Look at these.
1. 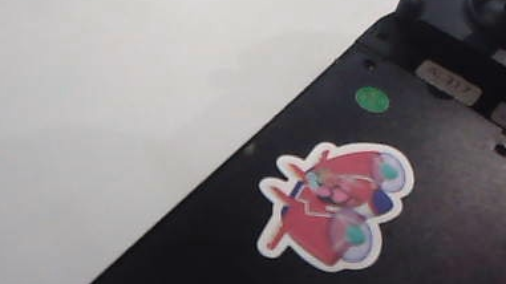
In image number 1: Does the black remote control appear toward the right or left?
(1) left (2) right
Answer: (2) right
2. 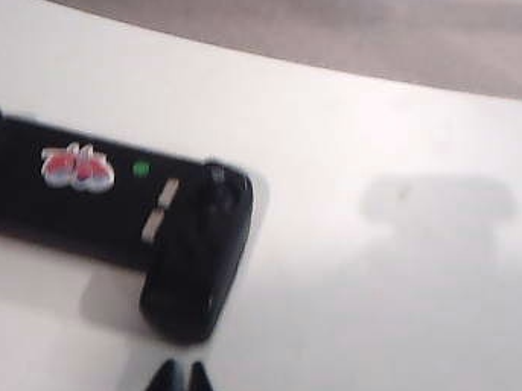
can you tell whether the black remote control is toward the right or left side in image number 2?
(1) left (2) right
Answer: (1) left
